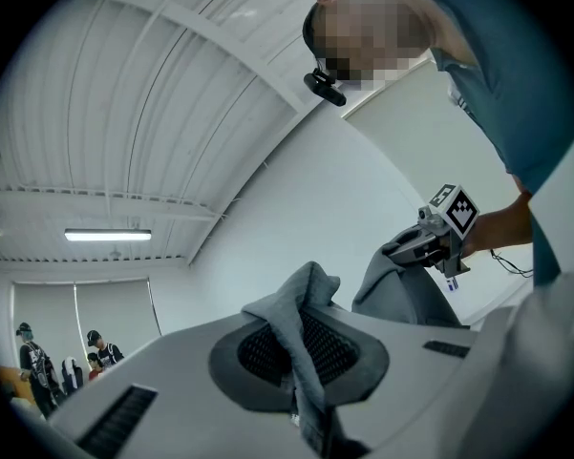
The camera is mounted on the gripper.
The camera sees the spot at (332,260) at a depth of 1.2 m.
From the lens, the spot at (353,157) is about 1.1 m away.
As the crow flies, the spot at (344,125) to the spot at (155,255) is 3.8 m.
Measured from the camera, the spot at (225,220) sits behind the spot at (344,125) by 1.0 m.
Between the spot at (155,255) and the spot at (174,223), the nearer to the camera turns out to be the spot at (174,223).
The spot at (304,150) is at a depth of 1.4 m.
The real-world distance between the spot at (174,223) and the spot at (353,157) is approximately 2.6 m.
